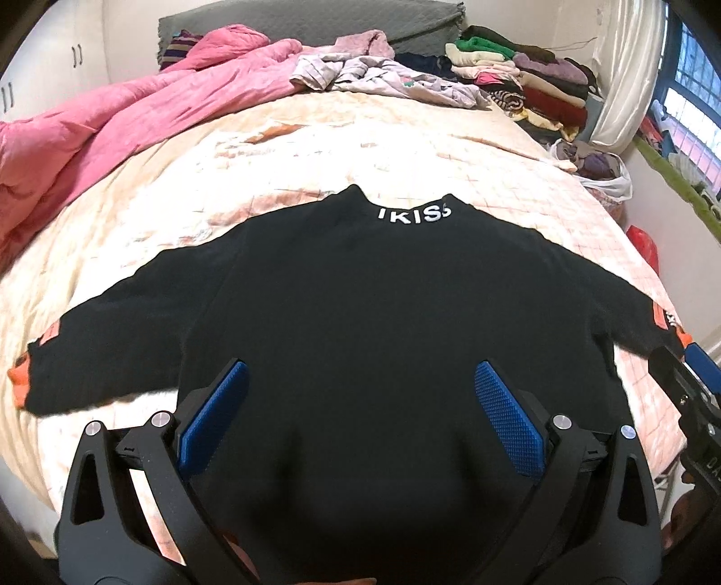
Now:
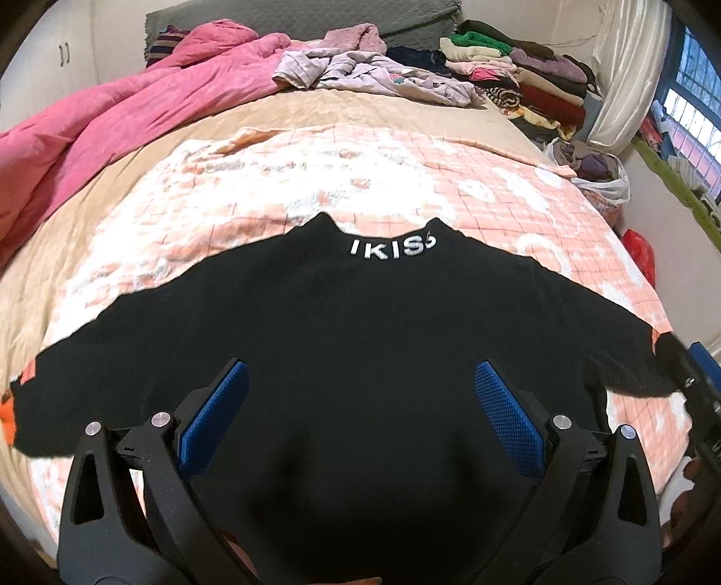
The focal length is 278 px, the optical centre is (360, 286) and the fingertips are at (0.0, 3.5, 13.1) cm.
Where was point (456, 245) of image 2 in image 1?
[468, 215]
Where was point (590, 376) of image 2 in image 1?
[597, 328]
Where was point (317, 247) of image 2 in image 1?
[349, 212]
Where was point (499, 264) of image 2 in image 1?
[507, 233]
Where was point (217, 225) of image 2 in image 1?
[256, 195]
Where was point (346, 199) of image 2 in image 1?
[370, 179]
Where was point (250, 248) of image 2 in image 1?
[290, 210]
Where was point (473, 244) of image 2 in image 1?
[483, 216]
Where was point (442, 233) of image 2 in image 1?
[456, 206]
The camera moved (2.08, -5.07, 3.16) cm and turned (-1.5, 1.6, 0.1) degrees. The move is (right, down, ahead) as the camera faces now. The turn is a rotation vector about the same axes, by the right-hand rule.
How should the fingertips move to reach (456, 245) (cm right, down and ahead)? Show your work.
Same point in image 1: (468, 215)
Lens distortion: too large to triangulate
Depth ≈ 28.3 cm
Right of the camera ≈ 10.3 cm
Down from the camera ≈ -4.4 cm
Offset = (right, down, depth) - fingertips = (10.3, -4.4, 28.3) - (0.0, 3.5, 13.1) = (10.3, -7.9, 15.2) cm
Would the fingertips close on that exact spot? no
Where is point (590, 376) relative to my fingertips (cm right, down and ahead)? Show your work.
Same point in image 1: (597, 328)
Lens distortion: too large to triangulate
Depth ≈ 19.4 cm
Right of the camera ≈ 23.0 cm
Down from the camera ≈ 8.9 cm
Offset = (right, down, depth) - fingertips = (23.0, 8.9, 19.4) - (0.0, 3.5, 13.1) = (23.0, 5.4, 6.3) cm
Would the fingertips close on that exact spot? no
